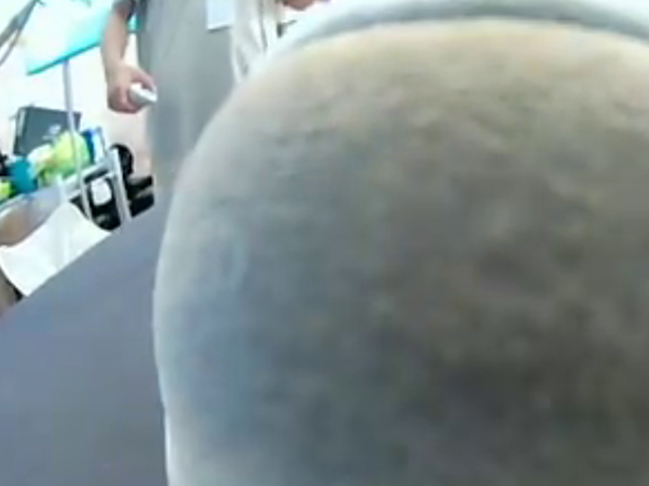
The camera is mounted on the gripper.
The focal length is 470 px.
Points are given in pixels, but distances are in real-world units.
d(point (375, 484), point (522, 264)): 0.023 m
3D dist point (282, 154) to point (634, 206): 0.031 m
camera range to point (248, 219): 0.045 m
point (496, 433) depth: 0.033 m
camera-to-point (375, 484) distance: 0.037 m
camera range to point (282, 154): 0.044 m
